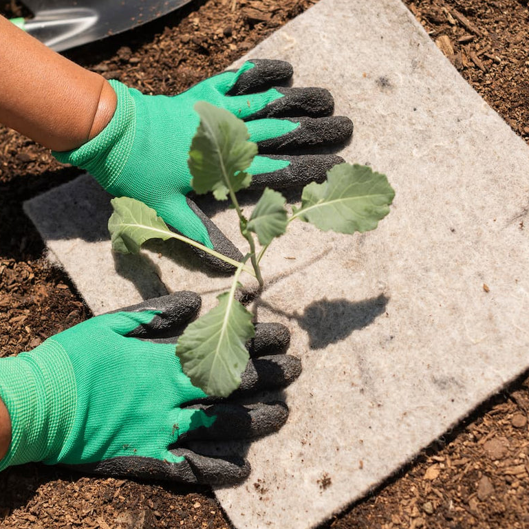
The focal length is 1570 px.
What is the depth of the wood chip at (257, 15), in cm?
125.6
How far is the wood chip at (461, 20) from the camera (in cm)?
122.2
